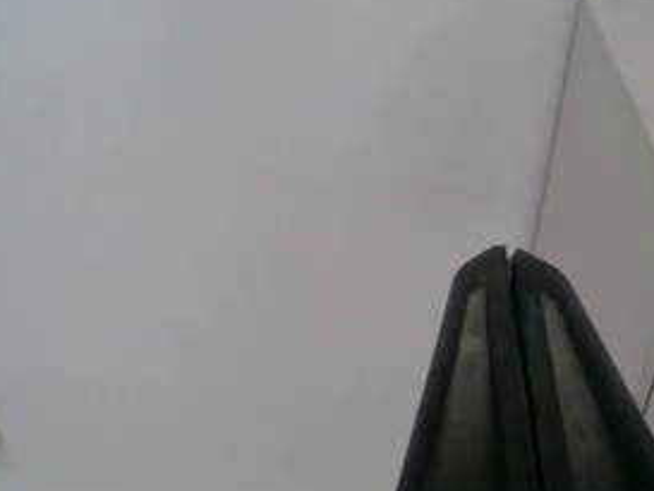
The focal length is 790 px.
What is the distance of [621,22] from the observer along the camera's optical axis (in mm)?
552

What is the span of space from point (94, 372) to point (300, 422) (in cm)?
23.6

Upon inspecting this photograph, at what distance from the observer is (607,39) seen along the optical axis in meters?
0.530

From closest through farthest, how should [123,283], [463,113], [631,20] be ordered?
[631,20] < [463,113] < [123,283]

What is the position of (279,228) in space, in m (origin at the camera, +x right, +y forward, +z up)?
(-0.044, 0.763, 0.015)

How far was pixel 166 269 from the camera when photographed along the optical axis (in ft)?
2.634

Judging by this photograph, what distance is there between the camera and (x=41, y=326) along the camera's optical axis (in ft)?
2.813

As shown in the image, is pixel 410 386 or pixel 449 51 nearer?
pixel 449 51

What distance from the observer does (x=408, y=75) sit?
2.166ft

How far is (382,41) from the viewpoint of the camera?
64.6 cm

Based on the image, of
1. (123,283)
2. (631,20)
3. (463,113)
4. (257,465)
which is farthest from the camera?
(257,465)

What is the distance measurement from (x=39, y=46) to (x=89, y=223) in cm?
17.1

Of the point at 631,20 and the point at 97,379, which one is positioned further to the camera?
the point at 97,379

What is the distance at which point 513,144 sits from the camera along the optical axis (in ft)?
2.266

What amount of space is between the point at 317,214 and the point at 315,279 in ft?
0.258

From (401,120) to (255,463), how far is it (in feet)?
1.682

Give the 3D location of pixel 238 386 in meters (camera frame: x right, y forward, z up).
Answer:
(-0.099, 0.901, -0.161)

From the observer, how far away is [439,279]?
77.4cm

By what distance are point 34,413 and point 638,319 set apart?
0.743 meters

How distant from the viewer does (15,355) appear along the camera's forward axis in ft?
2.912

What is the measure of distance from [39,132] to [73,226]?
0.097 m

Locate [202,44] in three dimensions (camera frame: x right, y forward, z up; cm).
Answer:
(-9.7, 66.0, 15.9)
